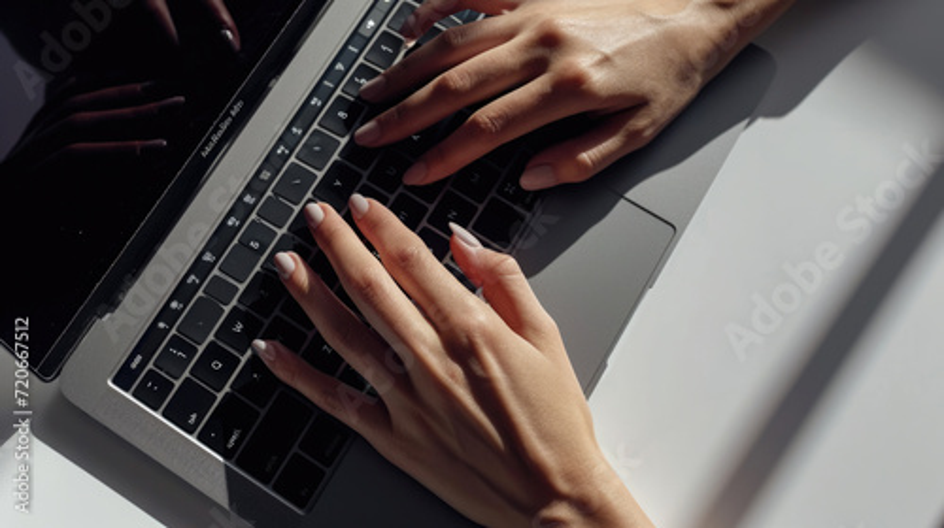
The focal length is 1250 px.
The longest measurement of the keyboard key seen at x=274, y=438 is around 37 mm.
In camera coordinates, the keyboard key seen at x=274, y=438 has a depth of 523 mm.
